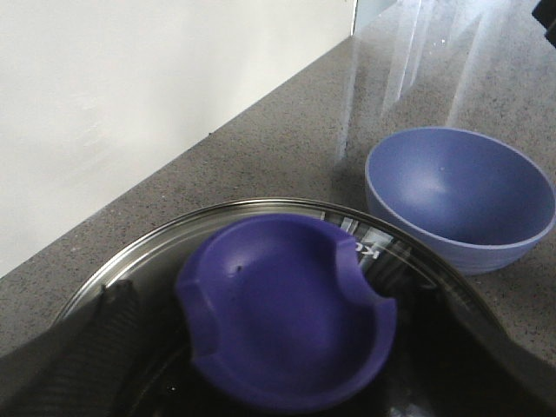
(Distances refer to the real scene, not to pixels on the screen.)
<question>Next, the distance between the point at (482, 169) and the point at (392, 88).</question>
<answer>229 mm</answer>
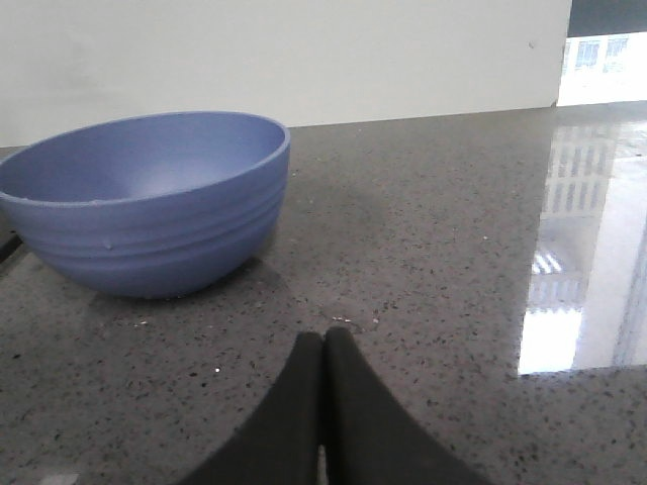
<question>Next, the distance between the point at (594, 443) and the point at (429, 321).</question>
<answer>82 mm</answer>
